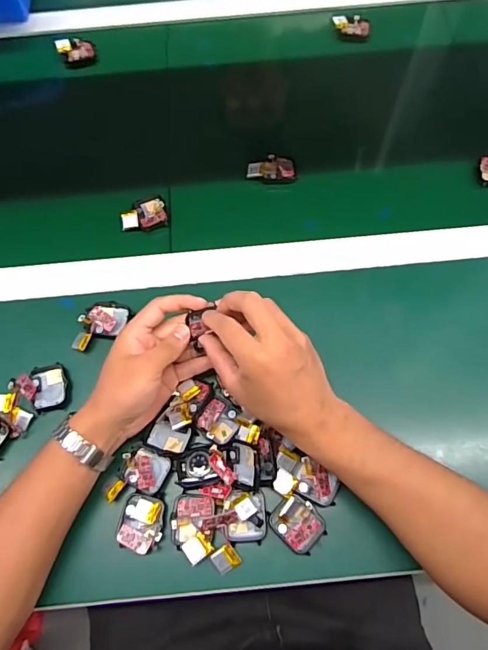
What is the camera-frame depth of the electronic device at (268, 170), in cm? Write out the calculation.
Edge pixels: (246, 169), (296, 170)
Physical size across the line of sight ≈ 6.0 cm
Size in pixels = √((296 - 246)² + (170 - 169)²) = 50 px
Focal length ≈ 460 px
Depth = focal length · physical size / size in pixels = 460 · 6.0 / 50 = 55.2 cm
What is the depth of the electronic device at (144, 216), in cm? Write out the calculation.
Edge pixels: (121, 223), (167, 209)
Physical size across the line of sight ≈ 5.7 cm
Size in pixels = √((167 - 121)² + (223 - 209)²) = 48 px
Depth = focal length · physical size / size in pixels = 460 · 5.7 / 48 = 54.6 cm
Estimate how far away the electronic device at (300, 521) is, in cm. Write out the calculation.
Edge pixels: (279, 503), (317, 541)
Physical size across the line of sight ≈ 4.8 cm
Size in pixels = √((317 - 279)² + (541 - 503)²) = 54 px
Depth = focal length · physical size / size in pixels = 460 · 4.8 / 54 = 40.9 cm
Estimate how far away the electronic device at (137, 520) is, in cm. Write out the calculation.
Edge pixels: (151, 496), (134, 552)
Physical size across the line of sight ≈ 5.3 cm
Size in pixels = √((151 - 134)² + (552 - 496)²) = 59 px
Depth = focal length · physical size / size in pixels = 460 · 5.3 / 59 = 41.3 cm
